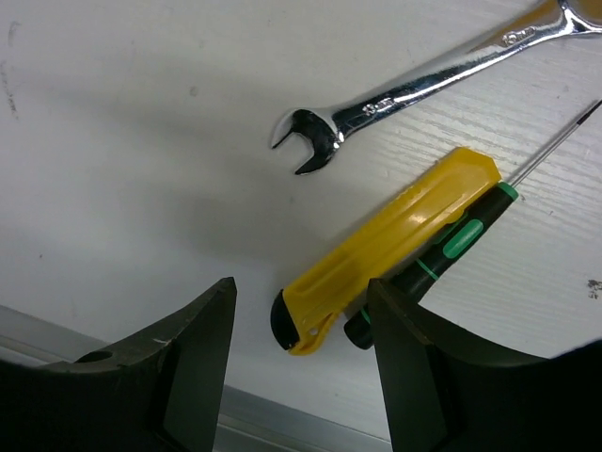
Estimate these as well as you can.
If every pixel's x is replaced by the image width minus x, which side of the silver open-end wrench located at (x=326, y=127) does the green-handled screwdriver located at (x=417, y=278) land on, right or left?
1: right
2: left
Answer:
2
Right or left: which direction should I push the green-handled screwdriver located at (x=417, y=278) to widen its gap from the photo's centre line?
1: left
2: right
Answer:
2
